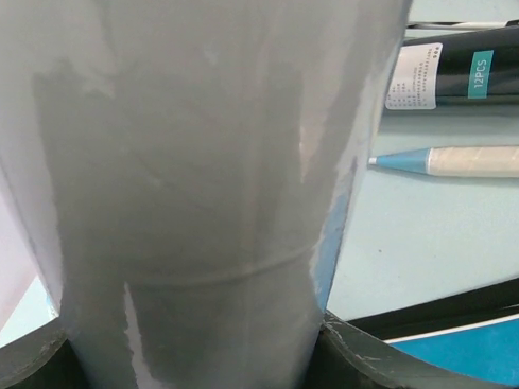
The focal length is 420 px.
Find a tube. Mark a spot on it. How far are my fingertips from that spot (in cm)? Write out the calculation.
Where the fingertips would meet: at (201, 297), depth ≈ 14.9 cm
Tube: at (491, 67), depth ≈ 32.3 cm
Forward = object depth − fingertip depth = 32.3 − 14.9 = 17.4 cm
Right of the fingertips ≈ 22.6 cm
Down from the fingertips ≈ -16.0 cm
Straight-line distance = √(forward² + right² + down²) = √(17.4² + 22.6² + (-16.0)²) = 32.7 cm
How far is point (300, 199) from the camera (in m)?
0.063
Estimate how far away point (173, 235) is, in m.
0.061
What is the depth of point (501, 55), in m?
0.318
